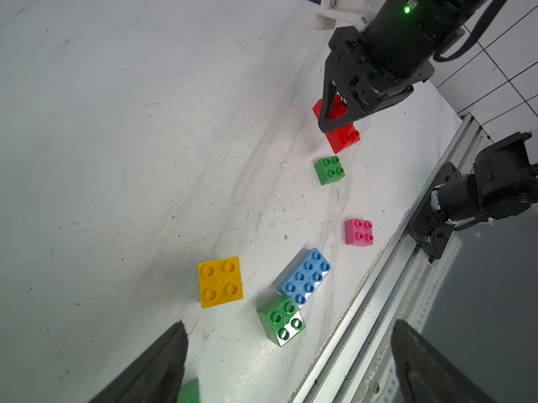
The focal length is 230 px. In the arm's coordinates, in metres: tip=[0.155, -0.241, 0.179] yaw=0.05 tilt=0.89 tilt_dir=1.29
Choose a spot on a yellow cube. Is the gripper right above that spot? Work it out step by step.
Yellow cube: at (220, 277)
Going straight down, the gripper lands at: (222, 307)
Error right in the picture ≈ -0.015 m
Error up in the picture ≈ 0.024 m
Picture right, in the arm's axes = (cos(yaw), sin(yaw)) = (cos(0.05), sin(0.05)) = (0.999, 0.050)
Picture up, in the arm's axes = (-sin(yaw), cos(yaw)) = (-0.050, 0.999)
Move = error right · picture right + error up · picture up = -0.015 · (0.999, 0.050) + 0.024 · (-0.050, 0.999) = (-0.016, 0.023) m
New position = tip + move = (0.155, -0.241) + (-0.016, 0.023) = (0.139, -0.218) m
Length of the move = √((-0.016)² + 0.023²) = 0.028 m
Lined up (within 0.02 m)? 0.028 ≥ 0.02, so no
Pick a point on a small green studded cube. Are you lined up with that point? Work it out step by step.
Small green studded cube: at (328, 167)
Going straight down, the gripper lands at: (222, 307)
Error right in the picture ≈ 0.127 m
Error up in the picture ≈ 0.168 m
Picture right, in the arm's axes = (cos(yaw), sin(yaw)) = (cos(0.05), sin(0.05)) = (0.999, 0.050)
Picture up, in the arm's axes = (-sin(yaw), cos(yaw)) = (-0.050, 0.999)
Move = error right · picture right + error up · picture up = 0.127 · (0.999, 0.050) + 0.168 · (-0.050, 0.999) = (0.118, 0.174) m
New position = tip + move = (0.155, -0.241) + (0.118, 0.174) = (0.273, -0.067) m
Length of the move = √(0.118² + 0.174²) = 0.210 m
Lined up (within 0.02 m)? 0.210 ≥ 0.02, so no
